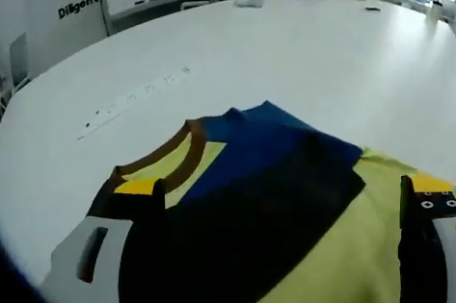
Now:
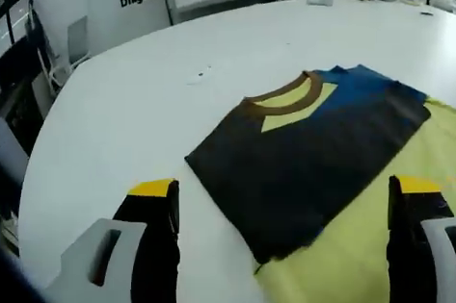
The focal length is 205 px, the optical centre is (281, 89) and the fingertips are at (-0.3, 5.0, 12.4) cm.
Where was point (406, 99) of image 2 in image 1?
[327, 163]
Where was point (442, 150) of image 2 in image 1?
[377, 245]
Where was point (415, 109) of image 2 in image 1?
[341, 178]
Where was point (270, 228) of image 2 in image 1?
out of view
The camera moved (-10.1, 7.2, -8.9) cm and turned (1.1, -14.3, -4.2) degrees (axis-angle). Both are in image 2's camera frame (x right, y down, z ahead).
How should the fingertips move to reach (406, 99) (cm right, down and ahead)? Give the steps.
Same point in image 1: (327, 163)
Lens distortion: large, but it has little effect on this depth
Corrected for the turn = (327, 163) rotated by (-1.1, 14.3, 4.2) degrees = (379, 180)
Shift in y = 180 − 99 = 81 px
Pixels from centre = 180 − 89 = 91 px
Depth = (focal length × move down − pixels from centre × move ahead) / shift = (205 × 7.2 − 91 × (-8.9)) / 81 = (1476 − (-809.9)) / 81 = 2285.9 / 81 = 28.2 cm
Right of the camera ≈ 19.8 cm
Down from the camera ≈ 1.6 cm
From the fingertips = (right, down, depth) − fingertips = (19.8, 1.6, 28.2) − (-0.3, 5.0, 12.4) = (20.1, -3.4, 15.8) cm
Would the fingertips close on that exact spot? no
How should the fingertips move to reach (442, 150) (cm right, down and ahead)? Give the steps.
Same point in image 1: (377, 245)
Lens distortion: too large to triangulate
Depth ≈ 19.2 cm
Right of the camera ≈ 20.6 cm
Down from the camera ≈ 7.8 cm
From the fingertips = (right, down, depth) − fingertips = (20.6, 7.8, 19.2) − (-0.3, 5.0, 12.4) = (20.9, 2.8, 6.8) cm
Would the fingertips close on that exact spot? no
